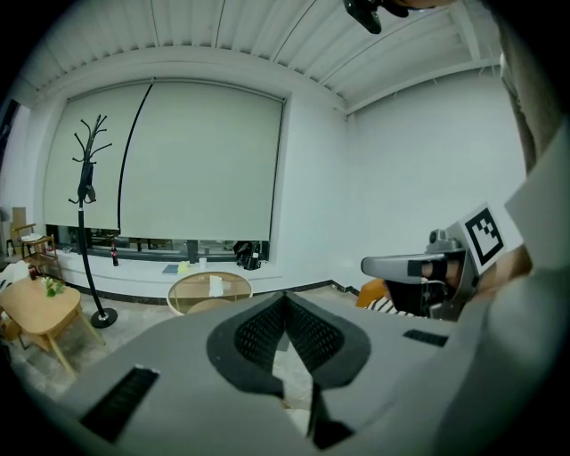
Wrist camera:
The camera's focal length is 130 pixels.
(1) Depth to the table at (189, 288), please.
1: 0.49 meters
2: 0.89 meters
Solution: 2
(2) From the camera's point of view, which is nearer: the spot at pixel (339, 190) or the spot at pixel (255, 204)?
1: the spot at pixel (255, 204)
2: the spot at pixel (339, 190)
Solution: 1
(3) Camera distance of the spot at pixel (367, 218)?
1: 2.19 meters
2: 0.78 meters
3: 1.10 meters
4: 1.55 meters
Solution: 4
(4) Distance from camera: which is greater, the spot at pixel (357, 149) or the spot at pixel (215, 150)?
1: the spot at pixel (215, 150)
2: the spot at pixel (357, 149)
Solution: 2
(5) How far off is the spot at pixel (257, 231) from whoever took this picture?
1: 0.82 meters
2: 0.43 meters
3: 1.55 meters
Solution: 3
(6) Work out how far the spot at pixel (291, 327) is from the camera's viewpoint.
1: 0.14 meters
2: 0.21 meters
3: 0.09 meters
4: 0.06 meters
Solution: 3
